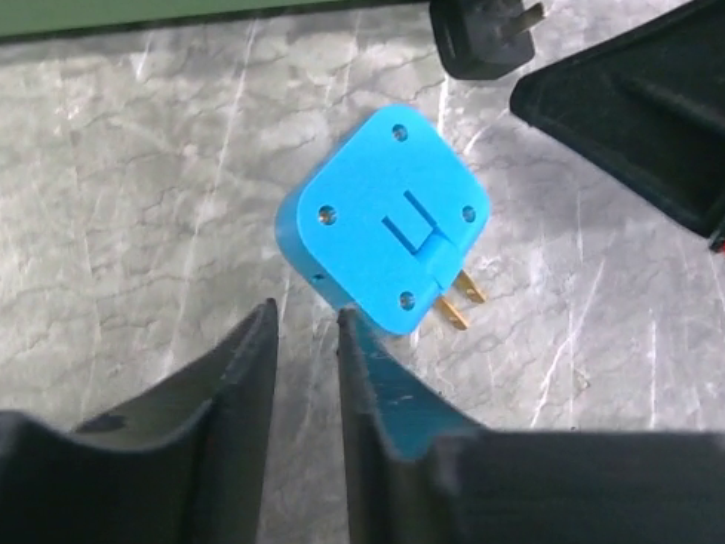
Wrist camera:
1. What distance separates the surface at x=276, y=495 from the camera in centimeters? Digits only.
16.4
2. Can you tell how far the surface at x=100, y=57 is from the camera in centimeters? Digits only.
15.4
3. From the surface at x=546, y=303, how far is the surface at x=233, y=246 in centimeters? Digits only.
12.8
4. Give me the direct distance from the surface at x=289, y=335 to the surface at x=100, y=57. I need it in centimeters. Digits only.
9.5
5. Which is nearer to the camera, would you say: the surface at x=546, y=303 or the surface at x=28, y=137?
surface at x=28, y=137
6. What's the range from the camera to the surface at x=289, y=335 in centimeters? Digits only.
17.3
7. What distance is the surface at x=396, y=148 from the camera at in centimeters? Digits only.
18.3
